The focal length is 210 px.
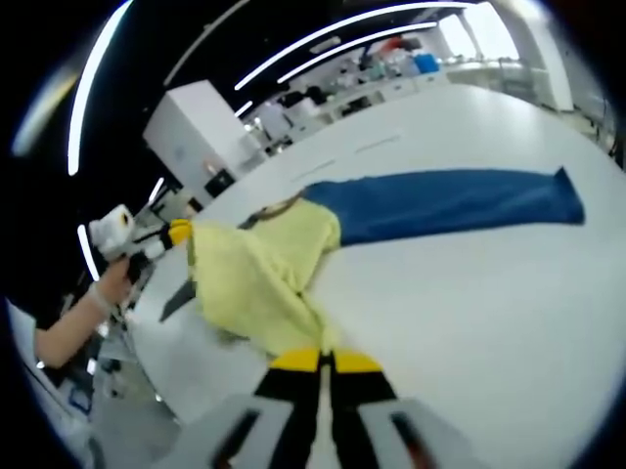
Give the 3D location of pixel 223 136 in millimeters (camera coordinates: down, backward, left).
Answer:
(-1714, -2444, 1457)

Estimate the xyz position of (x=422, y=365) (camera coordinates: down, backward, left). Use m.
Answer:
(0.077, -0.110, -0.067)

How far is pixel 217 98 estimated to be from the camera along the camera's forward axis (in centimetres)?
237.9

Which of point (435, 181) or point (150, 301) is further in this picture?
point (150, 301)

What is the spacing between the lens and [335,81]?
433.1 cm

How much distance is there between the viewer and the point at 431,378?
100 mm

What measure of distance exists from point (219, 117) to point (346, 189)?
330.6cm

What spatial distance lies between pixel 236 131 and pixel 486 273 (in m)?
3.548

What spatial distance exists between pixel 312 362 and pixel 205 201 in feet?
11.409

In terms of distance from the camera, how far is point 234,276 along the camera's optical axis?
0.218 metres

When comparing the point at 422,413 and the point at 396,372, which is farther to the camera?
the point at 396,372

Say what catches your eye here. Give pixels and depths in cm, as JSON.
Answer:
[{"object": "blue sleeve", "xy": [449, 203], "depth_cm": 18.4}, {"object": "white worktop", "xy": [469, 294], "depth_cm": 12.1}, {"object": "garment", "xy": [269, 275], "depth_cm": 19.6}]

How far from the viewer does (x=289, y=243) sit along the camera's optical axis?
29.4 centimetres

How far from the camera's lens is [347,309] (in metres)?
0.177

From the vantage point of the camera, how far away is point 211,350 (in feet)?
0.782

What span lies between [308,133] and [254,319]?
2.467m

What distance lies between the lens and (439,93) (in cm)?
51.0

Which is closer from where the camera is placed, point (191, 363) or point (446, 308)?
point (446, 308)
